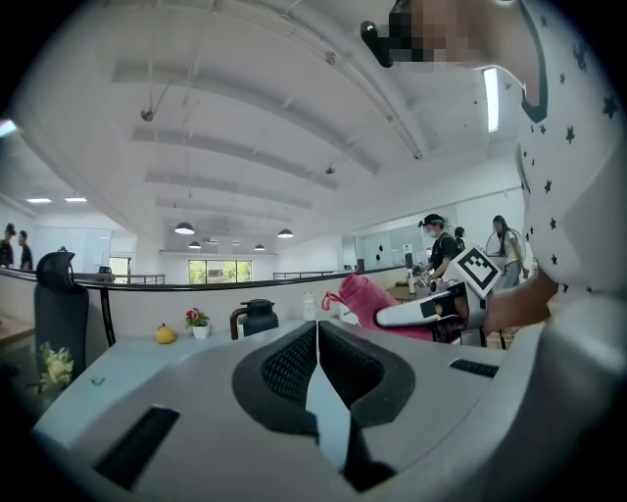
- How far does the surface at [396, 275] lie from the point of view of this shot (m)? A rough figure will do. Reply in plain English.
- Estimated at 2.2 metres.
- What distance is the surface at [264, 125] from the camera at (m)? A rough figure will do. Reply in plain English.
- Estimated at 2.3 metres.
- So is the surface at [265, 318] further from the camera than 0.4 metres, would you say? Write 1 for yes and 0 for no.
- 1
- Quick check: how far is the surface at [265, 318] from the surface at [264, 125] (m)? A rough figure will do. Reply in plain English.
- Somewhere around 3.2 metres.
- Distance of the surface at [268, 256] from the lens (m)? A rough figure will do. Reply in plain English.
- 5.9 metres from the camera.
